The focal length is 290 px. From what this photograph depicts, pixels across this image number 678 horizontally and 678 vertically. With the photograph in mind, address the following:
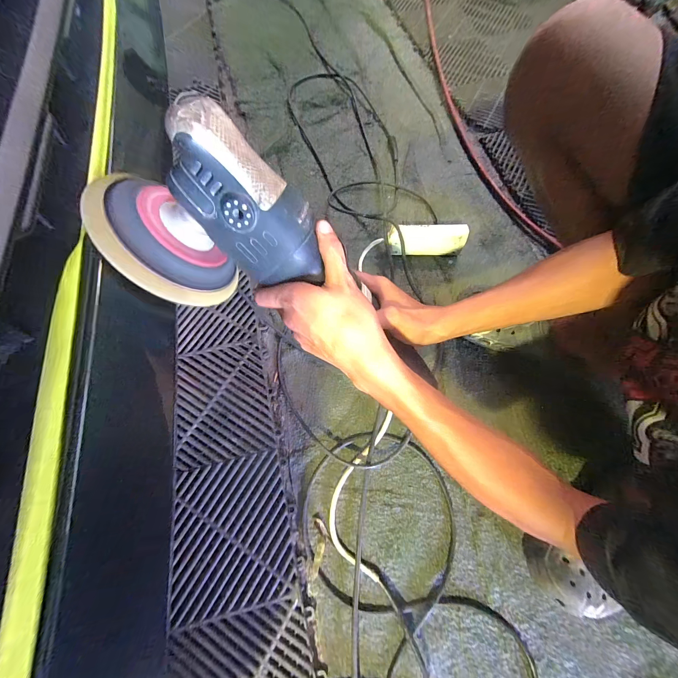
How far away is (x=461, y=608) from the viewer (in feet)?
1.371

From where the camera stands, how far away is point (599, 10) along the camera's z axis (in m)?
0.264

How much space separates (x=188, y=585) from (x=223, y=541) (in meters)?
0.069

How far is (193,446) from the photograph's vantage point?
1.584 ft

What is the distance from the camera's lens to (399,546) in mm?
447

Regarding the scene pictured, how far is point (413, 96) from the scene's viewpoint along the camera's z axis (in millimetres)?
814

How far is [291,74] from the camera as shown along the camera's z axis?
33.60 inches

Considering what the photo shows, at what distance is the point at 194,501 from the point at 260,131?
0.853m

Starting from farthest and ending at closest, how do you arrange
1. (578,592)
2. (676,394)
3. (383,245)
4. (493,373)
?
(383,245)
(493,373)
(578,592)
(676,394)

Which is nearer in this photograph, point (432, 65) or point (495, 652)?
point (495, 652)

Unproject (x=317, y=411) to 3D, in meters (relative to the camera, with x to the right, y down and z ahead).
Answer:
(-0.038, 0.129, 0.518)

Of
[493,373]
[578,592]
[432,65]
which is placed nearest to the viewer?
[578,592]

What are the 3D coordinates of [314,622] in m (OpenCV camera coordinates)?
(-0.034, 0.402, 0.410)

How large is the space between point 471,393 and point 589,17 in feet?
1.564

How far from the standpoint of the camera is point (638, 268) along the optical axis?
279mm

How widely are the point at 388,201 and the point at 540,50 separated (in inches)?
15.82

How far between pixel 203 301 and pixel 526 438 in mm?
546

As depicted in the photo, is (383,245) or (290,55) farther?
(290,55)

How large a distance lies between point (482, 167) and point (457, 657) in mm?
945

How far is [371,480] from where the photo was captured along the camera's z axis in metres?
0.481

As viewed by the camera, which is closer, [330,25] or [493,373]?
[493,373]

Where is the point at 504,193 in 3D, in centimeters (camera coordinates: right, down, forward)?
(39.4, -34.8, 69.1)

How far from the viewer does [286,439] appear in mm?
500
